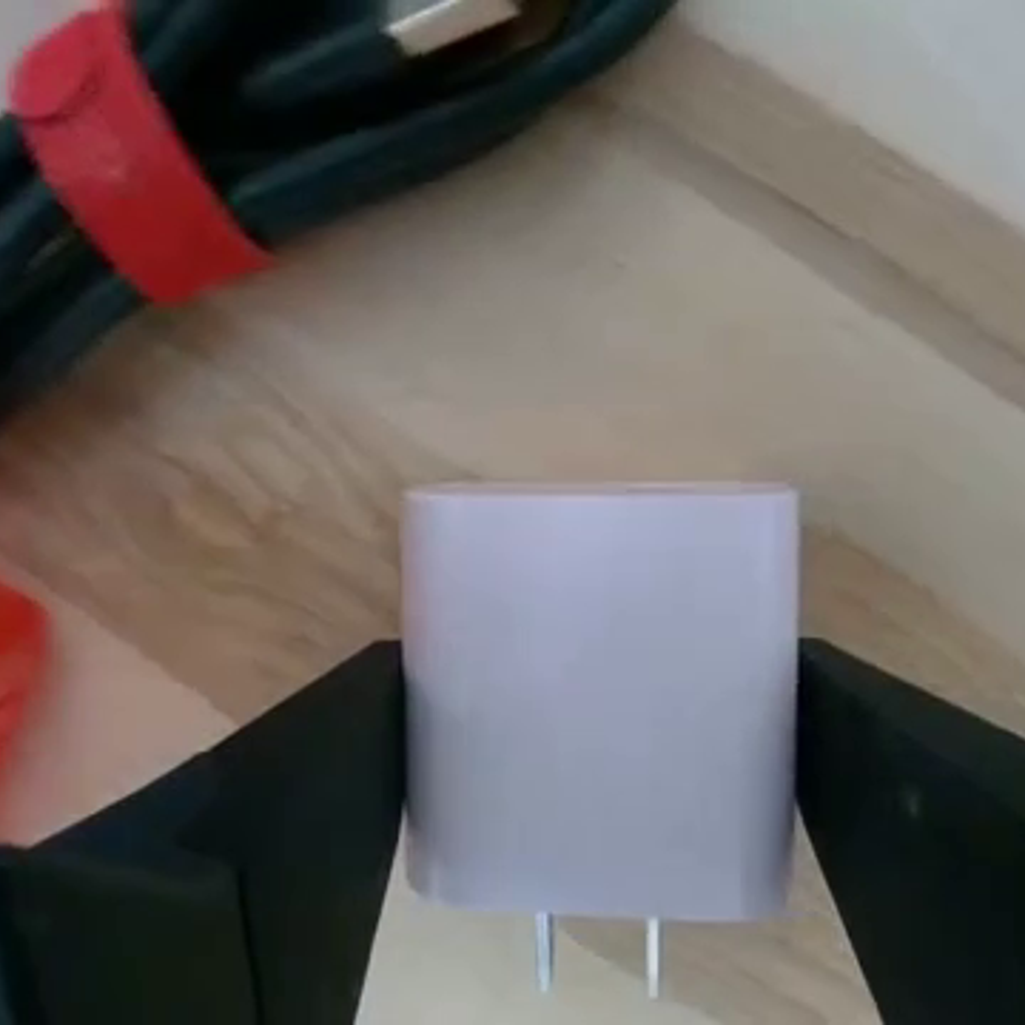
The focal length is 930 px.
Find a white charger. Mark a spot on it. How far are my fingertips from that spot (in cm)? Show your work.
Where the fingertips would meet: at (605, 684), depth ≈ 11.0 cm
White charger: at (599, 596), depth ≈ 9.7 cm
Forward = object depth - fingertip depth = 9.7 - 11.0 = -1.3 cm
Right of the fingertips ≈ -0.2 cm
Down from the fingertips ≈ -1.1 cm
Total distance = √(forward² + right² + down²) = √((-1.3)² + (-0.2)² + (-1.1)²) = 1.7 cm
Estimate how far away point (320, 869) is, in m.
0.074
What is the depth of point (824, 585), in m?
0.119
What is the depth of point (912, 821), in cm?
7.7
